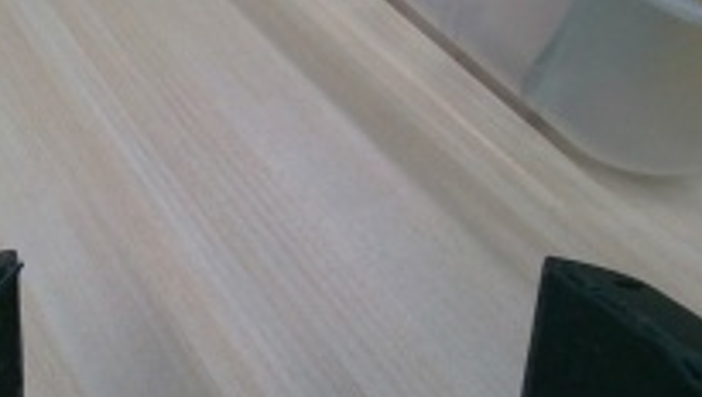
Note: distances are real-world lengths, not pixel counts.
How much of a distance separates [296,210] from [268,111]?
1.11 inches

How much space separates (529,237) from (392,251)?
0.091 feet

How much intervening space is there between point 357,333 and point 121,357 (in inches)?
1.81

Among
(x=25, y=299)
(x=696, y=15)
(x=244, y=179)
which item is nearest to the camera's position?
(x=696, y=15)

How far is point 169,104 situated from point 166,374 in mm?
68

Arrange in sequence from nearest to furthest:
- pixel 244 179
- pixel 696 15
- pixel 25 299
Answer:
pixel 696 15
pixel 25 299
pixel 244 179

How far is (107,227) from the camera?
154 mm

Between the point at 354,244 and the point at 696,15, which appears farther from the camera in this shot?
the point at 354,244

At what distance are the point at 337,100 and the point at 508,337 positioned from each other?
66 millimetres

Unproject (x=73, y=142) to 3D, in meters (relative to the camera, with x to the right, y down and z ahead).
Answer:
(-0.064, -0.013, 0.166)

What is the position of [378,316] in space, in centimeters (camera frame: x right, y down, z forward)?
(0.5, 2.3, 14.8)

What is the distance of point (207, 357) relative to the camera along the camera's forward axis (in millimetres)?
140

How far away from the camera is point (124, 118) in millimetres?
170

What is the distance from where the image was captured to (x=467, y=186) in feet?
0.547

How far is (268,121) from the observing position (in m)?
0.173

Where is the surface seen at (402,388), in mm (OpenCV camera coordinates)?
(9, 35, 140)

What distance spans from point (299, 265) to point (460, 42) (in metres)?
0.065

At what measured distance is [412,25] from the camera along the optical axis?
0.631 feet

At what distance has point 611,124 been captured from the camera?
0.154 meters

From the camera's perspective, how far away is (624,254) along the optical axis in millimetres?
161

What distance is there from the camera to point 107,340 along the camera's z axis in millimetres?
140

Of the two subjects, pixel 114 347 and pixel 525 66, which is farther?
pixel 525 66

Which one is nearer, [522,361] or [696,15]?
[696,15]
